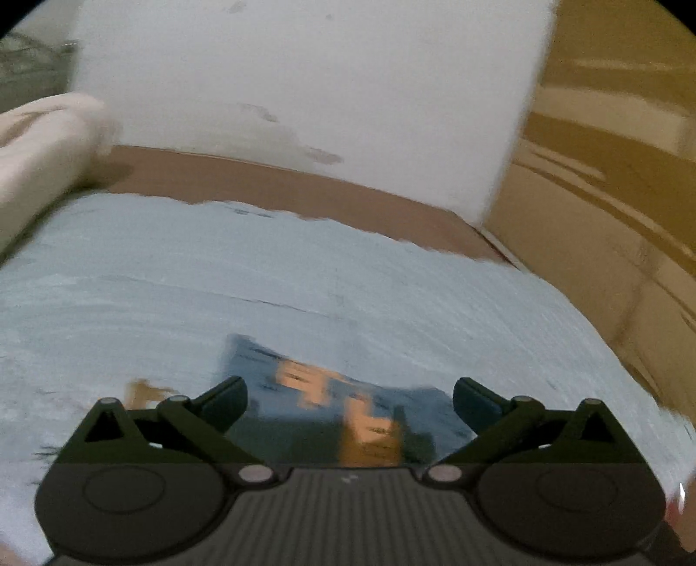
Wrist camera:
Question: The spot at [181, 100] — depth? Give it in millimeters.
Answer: ~1073 millimeters.

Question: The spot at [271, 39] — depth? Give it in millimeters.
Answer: ~987 millimeters.

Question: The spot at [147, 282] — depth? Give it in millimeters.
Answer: ~357 millimeters.

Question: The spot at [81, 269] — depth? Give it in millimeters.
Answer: ~329 millimeters.

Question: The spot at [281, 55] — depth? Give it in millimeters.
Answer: ~1037 millimeters.

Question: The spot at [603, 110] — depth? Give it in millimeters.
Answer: ~745 millimeters.

